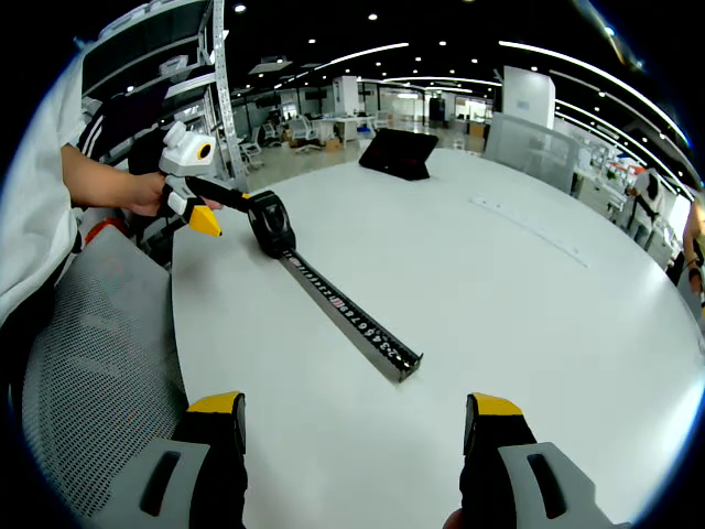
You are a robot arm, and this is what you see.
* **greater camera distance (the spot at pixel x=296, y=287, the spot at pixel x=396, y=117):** The spot at pixel x=396, y=117.
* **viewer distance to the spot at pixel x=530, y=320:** 0.212 meters.
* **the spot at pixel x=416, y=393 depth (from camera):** 0.172 meters.
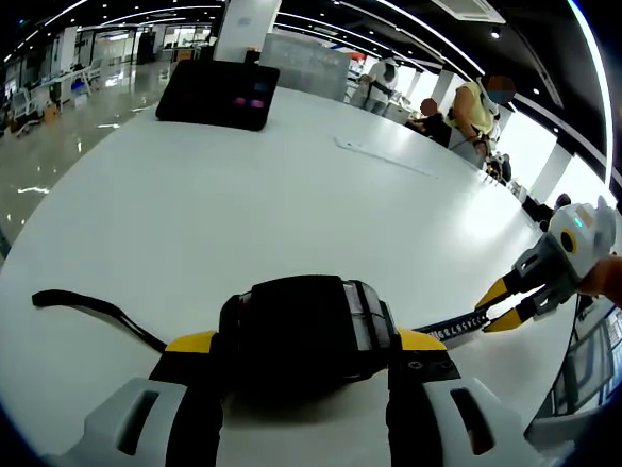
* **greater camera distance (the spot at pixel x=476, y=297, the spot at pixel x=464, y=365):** The spot at pixel x=476, y=297.
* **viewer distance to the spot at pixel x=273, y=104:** 0.580 meters.
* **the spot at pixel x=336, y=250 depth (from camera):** 0.231 meters.
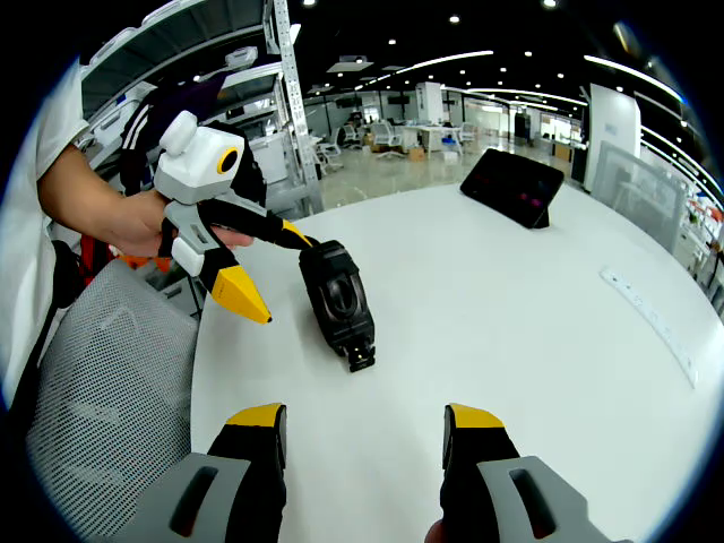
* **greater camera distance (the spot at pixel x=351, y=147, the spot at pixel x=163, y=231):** The spot at pixel x=351, y=147.
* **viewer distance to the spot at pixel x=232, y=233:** 0.225 meters.
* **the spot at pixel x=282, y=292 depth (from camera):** 0.309 meters.
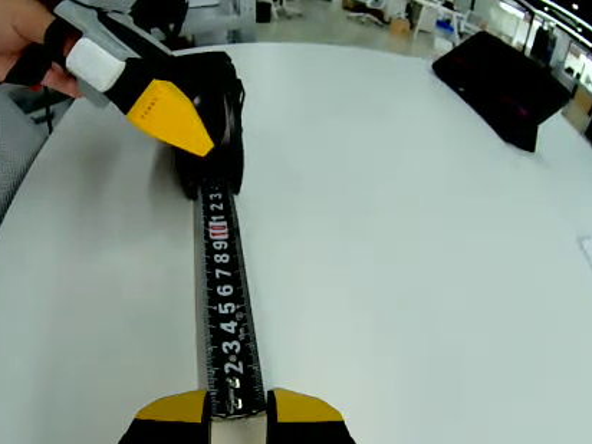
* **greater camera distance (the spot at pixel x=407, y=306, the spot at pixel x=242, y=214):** The spot at pixel x=242, y=214.
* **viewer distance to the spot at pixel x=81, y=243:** 0.163 meters.
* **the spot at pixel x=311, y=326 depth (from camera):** 0.152 meters.
